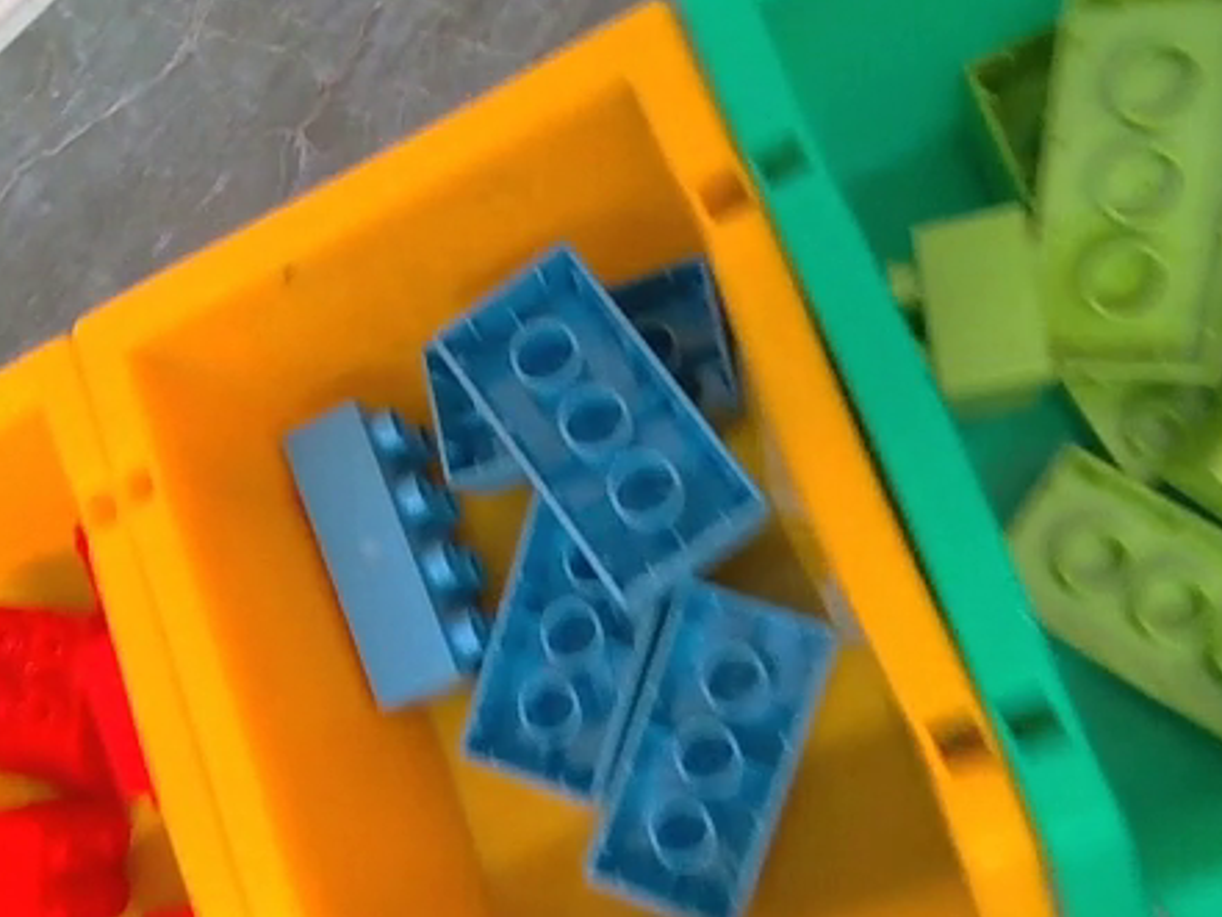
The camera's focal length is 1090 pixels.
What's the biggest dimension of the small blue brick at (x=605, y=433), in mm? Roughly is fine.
Around 65 mm.
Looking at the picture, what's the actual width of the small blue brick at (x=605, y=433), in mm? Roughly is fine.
Around 31 mm.
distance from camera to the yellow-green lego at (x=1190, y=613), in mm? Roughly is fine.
Around 199 mm.
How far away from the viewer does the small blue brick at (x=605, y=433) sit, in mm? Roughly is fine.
Around 202 mm.
